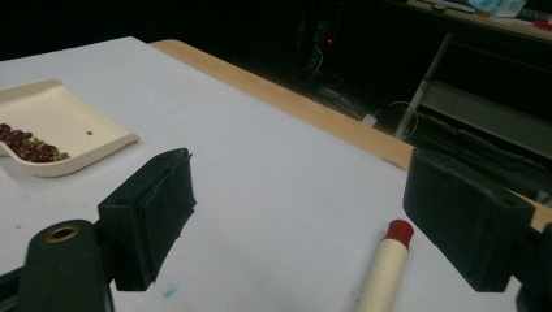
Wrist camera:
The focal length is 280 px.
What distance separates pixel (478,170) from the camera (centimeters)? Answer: Approximately 152.0 cm.
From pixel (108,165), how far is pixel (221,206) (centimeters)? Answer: Approximately 12.8 cm.
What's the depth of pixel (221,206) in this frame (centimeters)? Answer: Approximately 27.1 cm.
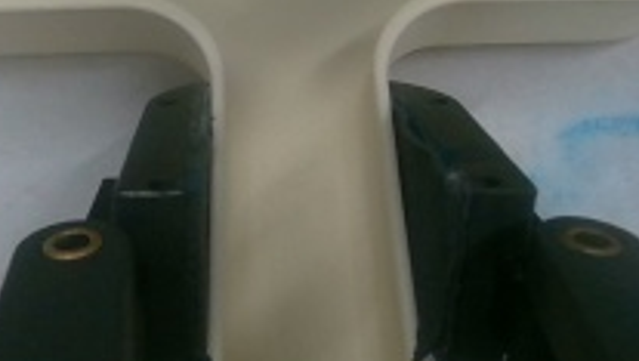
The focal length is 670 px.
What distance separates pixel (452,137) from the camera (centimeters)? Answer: Approximately 7.8 cm.
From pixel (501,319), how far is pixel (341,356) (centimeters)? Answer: Approximately 3.1 cm.
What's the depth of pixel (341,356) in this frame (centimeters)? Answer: Approximately 9.7 cm.
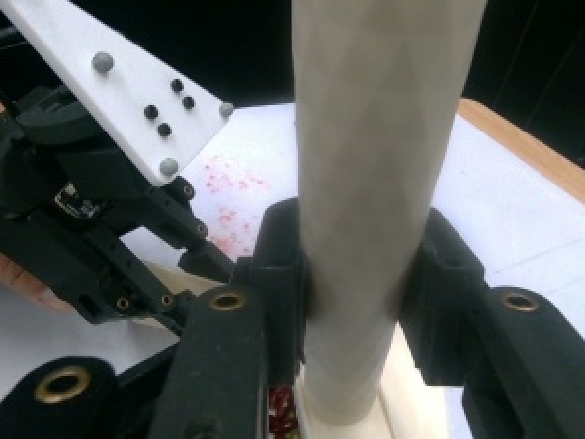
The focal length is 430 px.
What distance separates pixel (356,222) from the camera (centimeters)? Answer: Approximately 7.2 cm.
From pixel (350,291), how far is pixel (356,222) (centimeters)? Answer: Approximately 1.7 cm.
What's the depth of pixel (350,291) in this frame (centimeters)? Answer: Approximately 8.3 cm.
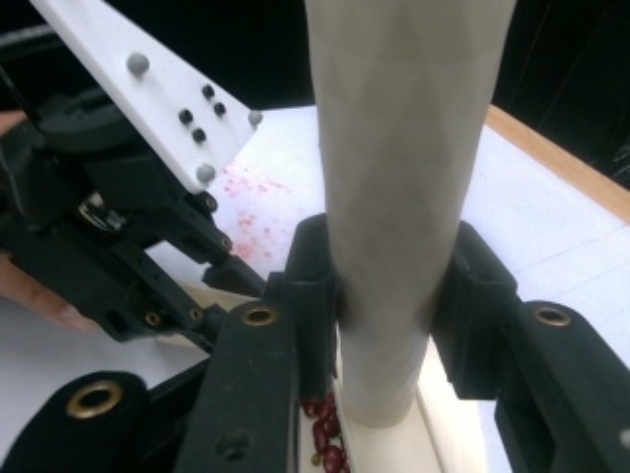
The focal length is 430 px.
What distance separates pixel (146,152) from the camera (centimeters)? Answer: Approximately 14.3 cm.
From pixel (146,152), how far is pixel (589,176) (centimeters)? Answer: Approximately 48.2 cm.
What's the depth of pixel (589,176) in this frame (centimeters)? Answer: Approximately 45.7 cm.
